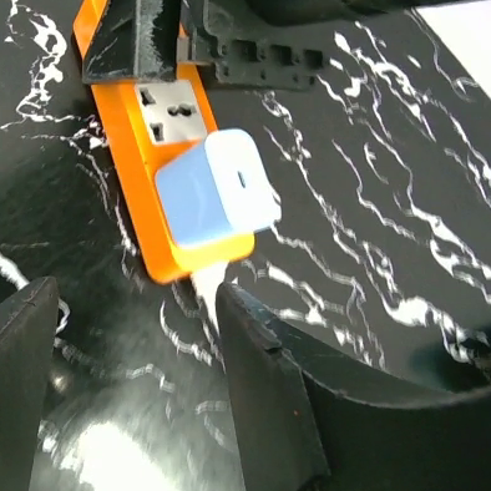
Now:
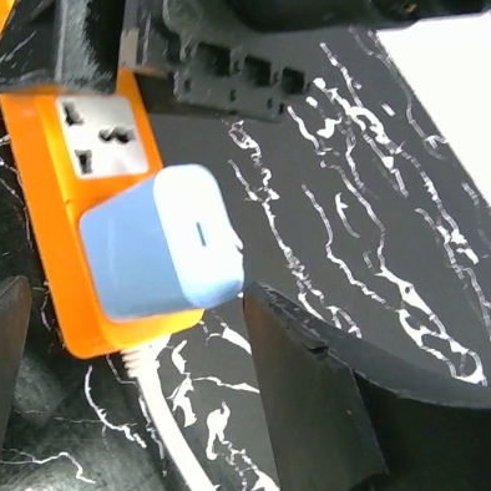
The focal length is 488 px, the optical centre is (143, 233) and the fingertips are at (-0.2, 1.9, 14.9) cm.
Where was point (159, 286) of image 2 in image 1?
[214, 223]
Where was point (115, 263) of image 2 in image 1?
[181, 206]
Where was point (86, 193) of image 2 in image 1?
[159, 156]
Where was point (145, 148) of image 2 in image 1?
[204, 118]
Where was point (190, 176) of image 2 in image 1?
[233, 138]
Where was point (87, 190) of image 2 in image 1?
[160, 153]
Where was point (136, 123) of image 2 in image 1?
[196, 99]
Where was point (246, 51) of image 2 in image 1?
[269, 42]
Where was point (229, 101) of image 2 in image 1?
[261, 79]
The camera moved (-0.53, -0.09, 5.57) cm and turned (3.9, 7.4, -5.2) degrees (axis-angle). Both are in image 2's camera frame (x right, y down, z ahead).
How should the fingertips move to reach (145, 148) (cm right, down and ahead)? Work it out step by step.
Match in image 1: (204, 118)
Lens distortion: small
Corrected for the turn = (204, 118) rotated by (-3.9, -7.4, 5.2) degrees = (149, 156)
Parallax in y = 156 - 148 = 8 px, too small to triangulate
Depth ≈ 19.8 cm
Right of the camera = (x - centre x) × depth / focal length = (145 - 143) × 19.8 / 488 = 0.1 cm
Down from the camera = (y - centre y) × depth / focal length = (148 - 233) × 19.8 / 488 = -3.4 cm
From the fingertips = (right, down, depth) - fingertips = (0.1, -3.4, 19.8) - (-0.2, 1.9, 14.9) = (0.3, -5.3, 4.9) cm
Would closing now pinch that exact spot? no
